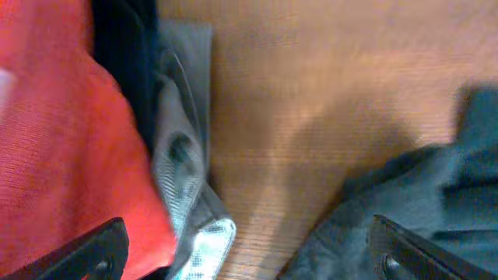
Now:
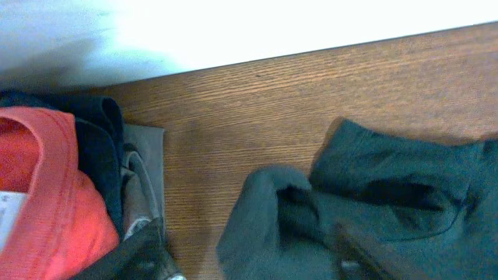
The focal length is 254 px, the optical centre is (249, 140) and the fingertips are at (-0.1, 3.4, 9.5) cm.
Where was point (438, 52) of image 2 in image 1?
out of view
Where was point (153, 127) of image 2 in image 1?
[198, 24]
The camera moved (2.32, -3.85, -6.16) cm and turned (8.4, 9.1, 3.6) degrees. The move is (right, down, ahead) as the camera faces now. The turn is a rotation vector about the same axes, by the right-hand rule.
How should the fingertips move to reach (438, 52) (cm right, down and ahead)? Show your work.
Match in image 1: out of view, so can't triangulate
Depth ≈ 21.4 cm
Right of the camera ≈ 16.2 cm
Down from the camera ≈ -7.6 cm
Offset = (right, down, depth) − fingertips = (16.2, -7.6, 21.4) − (-0.1, 3.4, 9.5) = (16.3, -11.0, 11.9) cm
Is that point where the fingertips would close? no
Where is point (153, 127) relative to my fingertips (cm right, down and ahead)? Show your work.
Match in image 1: (198, 24)
Lens distortion: small
Corrected for the turn = (198, 24) rotated by (-8.4, -9.1, -3.6) degrees = (152, 67)
Shift in y = 67 − 127 = -60 px
Pixels from centre = 67 − 140 = -73 px
Depth = (focal length × move down − pixels from centre × move ahead) ÷ shift = (254 × (-3.85) − (-73) × (-6.16)) ÷ (-60) = (-977.9 − 449.68) ÷ (-60) = -1427.58 ÷ (-60) = 23.8 cm
Right of the camera = (x − centre x) × depth ÷ focal length = (153 − 249) × 23.8 ÷ 254 = -9.0 cm
Down from the camera = (y − centre y) × depth ÷ focal length = (127 − 140) × 23.8 ÷ 254 = -1.2 cm
Offset = (right, down, depth) − fingertips = (-9.0, -1.2, 23.8) − (-0.1, 3.4, 9.5) = (-8.9, -4.6, 14.3) cm
Is that point where the fingertips would close? no
